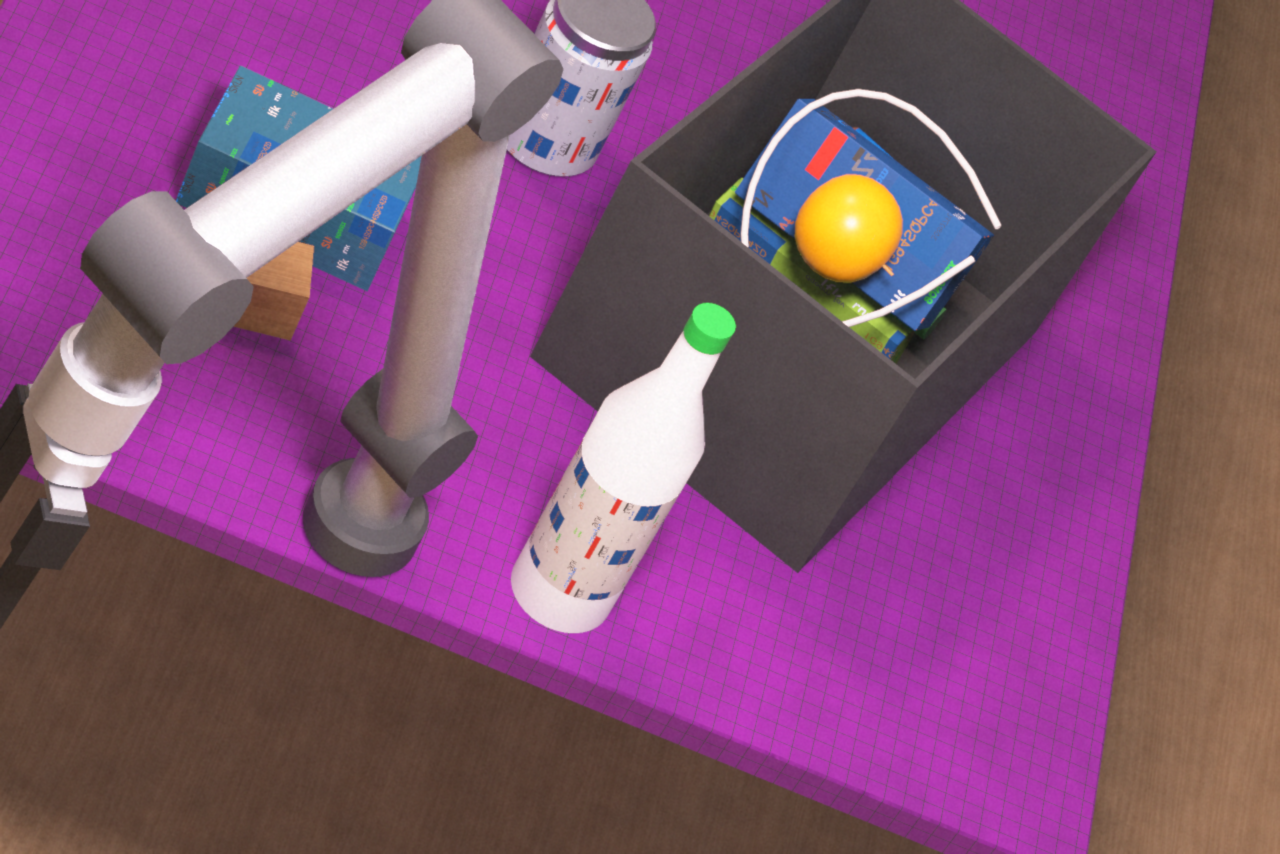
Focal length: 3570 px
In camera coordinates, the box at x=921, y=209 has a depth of 2.66 meters.
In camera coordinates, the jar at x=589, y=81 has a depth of 2.73 meters.
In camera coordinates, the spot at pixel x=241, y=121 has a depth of 2.63 meters.
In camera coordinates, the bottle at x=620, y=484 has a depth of 2.41 meters.
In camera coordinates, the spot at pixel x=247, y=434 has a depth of 2.54 meters.
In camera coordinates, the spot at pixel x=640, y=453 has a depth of 2.39 meters.
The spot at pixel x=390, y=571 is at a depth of 2.49 meters.
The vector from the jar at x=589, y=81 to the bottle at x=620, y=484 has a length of 0.45 meters.
